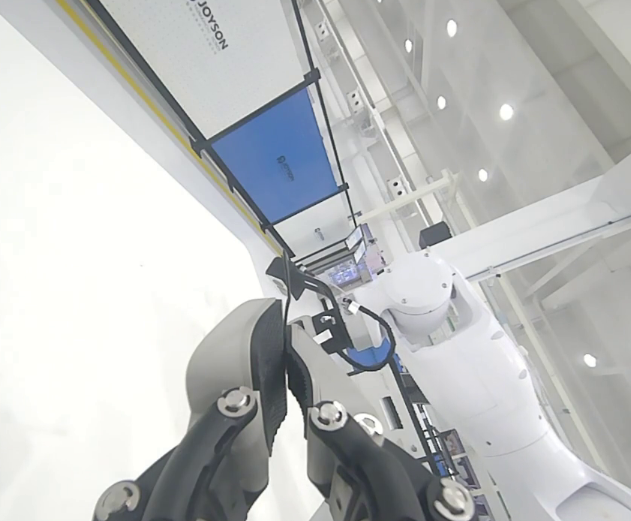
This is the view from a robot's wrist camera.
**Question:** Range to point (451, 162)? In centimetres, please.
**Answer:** 488.4 cm

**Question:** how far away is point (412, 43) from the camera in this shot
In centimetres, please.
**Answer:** 507.8 cm

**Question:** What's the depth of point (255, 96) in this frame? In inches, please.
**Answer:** 96.0 in

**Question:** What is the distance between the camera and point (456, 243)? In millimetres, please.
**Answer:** 3158 mm

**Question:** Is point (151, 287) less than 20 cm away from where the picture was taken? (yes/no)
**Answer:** no

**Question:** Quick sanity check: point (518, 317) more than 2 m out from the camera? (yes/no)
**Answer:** yes

